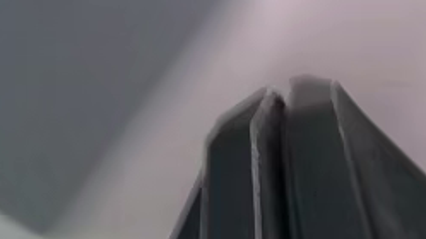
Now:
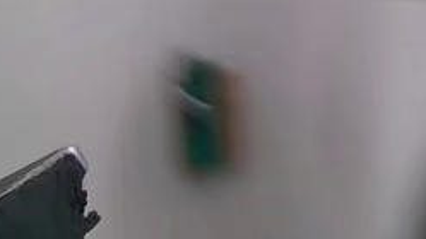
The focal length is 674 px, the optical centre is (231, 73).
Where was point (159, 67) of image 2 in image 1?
out of view
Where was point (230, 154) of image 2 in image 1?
out of view
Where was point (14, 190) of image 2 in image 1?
on the gripper
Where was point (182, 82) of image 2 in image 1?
out of view
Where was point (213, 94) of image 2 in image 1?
out of view
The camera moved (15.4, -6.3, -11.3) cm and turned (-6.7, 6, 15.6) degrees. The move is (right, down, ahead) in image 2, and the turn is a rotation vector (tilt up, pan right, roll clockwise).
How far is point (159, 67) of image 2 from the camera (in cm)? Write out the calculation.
In image 1: out of view, so can't triangulate
Depth ≈ 25.5 cm
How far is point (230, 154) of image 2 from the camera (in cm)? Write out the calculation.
In image 1: out of view, so can't triangulate
Depth ≈ 24.0 cm
